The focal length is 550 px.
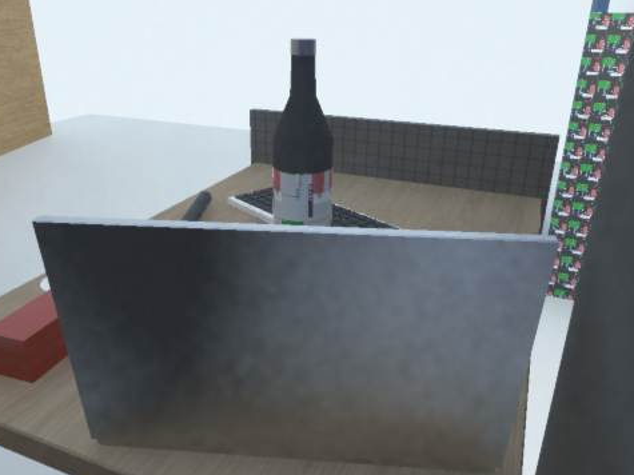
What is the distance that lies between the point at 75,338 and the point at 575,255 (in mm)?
2388

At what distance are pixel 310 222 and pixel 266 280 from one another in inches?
12.86

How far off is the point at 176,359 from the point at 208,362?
24 mm

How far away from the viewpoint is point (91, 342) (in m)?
0.392

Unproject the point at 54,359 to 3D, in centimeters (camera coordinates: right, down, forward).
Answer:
(-26.4, 12.2, 54.1)

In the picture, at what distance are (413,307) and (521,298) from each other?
67 millimetres

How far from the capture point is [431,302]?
35.5 centimetres

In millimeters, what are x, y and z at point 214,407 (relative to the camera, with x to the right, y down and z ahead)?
(-79, 130, 416)

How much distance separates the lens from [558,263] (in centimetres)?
243.6

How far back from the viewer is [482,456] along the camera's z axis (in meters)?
0.422

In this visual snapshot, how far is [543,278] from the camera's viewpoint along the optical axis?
0.340m

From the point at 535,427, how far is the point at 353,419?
1542mm

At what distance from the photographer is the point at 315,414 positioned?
41.2 centimetres

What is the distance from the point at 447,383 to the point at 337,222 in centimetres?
50.9

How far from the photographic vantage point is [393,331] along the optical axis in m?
0.368

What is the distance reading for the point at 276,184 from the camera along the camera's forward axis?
2.210 ft

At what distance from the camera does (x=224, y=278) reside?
14.02 inches

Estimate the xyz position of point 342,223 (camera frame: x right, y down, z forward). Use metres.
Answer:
(0.040, -0.022, 0.866)
